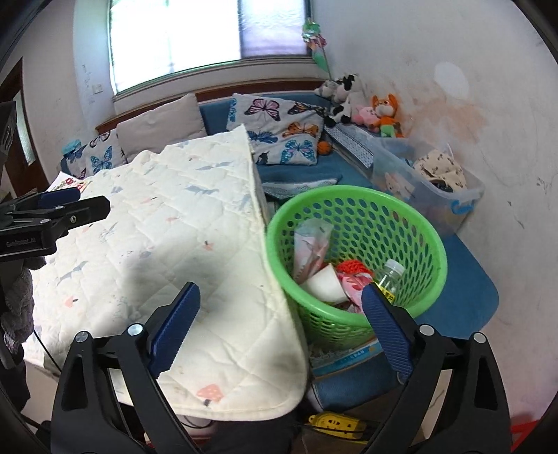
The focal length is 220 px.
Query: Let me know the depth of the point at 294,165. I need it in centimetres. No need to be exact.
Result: The z-distance from the camera to the point at 294,165 is 113 cm.
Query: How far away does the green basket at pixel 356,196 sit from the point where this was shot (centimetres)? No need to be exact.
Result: The camera is separated from the green basket at pixel 356,196 by 38 cm.
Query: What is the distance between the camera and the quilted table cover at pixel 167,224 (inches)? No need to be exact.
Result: The estimated depth of the quilted table cover at pixel 167,224 from the camera is 13 in.
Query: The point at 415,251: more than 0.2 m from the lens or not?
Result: Yes.
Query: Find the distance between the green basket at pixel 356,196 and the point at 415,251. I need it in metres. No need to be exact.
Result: The green basket at pixel 356,196 and the point at 415,251 sit about 0.15 m from each other.
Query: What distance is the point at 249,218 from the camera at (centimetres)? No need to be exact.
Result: The distance from the camera to the point at 249,218 is 33 cm.
